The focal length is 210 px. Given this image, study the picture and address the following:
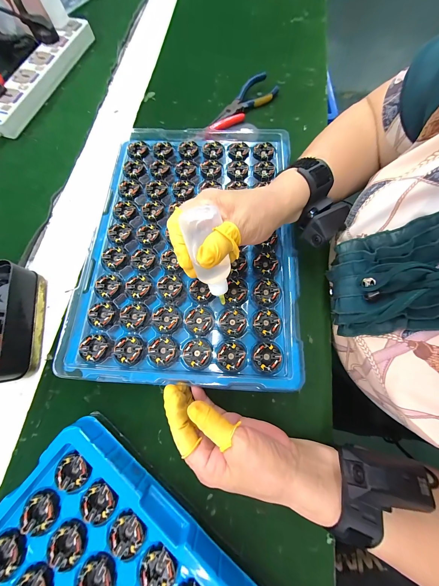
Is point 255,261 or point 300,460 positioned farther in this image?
point 255,261

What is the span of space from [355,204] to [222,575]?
366 millimetres

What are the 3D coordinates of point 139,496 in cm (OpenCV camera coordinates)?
(-7.2, 18.4, 19.2)

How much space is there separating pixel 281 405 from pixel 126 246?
28.3cm

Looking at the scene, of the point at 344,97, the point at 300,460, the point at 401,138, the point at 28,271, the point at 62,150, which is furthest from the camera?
the point at 344,97

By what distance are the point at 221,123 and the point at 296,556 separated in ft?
1.916

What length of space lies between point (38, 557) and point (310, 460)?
26.1cm

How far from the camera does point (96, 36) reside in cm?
48.5

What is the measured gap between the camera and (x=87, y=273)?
0.282 meters

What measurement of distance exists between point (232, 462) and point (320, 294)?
0.221 metres

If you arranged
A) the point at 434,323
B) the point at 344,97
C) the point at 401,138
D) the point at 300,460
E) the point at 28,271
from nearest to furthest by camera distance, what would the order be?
1. the point at 434,323
2. the point at 300,460
3. the point at 401,138
4. the point at 28,271
5. the point at 344,97

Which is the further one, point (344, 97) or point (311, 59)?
point (344, 97)

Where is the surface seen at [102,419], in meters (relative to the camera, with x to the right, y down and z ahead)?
(-0.136, 0.147, 0.247)

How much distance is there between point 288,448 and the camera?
0.639ft

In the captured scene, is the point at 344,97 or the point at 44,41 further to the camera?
the point at 344,97

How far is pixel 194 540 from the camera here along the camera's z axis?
0.189 m

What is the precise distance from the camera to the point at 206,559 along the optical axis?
18.1cm

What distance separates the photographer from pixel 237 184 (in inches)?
12.23

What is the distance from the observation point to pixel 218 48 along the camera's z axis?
48.4 cm

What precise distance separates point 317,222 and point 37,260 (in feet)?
1.281

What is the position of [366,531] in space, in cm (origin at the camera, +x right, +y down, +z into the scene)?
(11.7, 18.9, 16.9)

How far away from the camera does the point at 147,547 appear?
192mm

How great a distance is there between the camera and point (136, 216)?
302 millimetres
